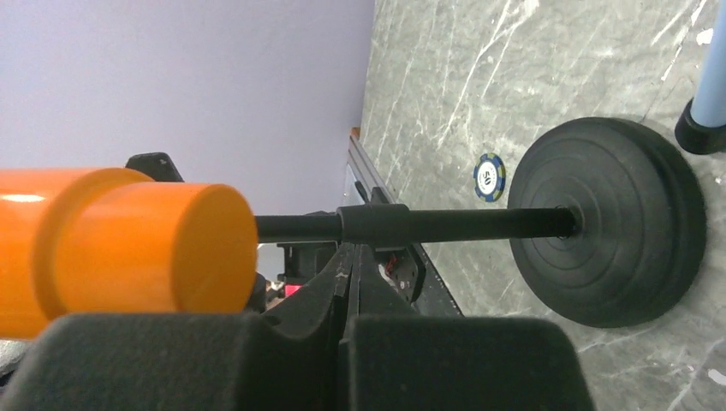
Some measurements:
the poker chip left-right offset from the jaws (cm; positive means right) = 10
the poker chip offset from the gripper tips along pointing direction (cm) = 13
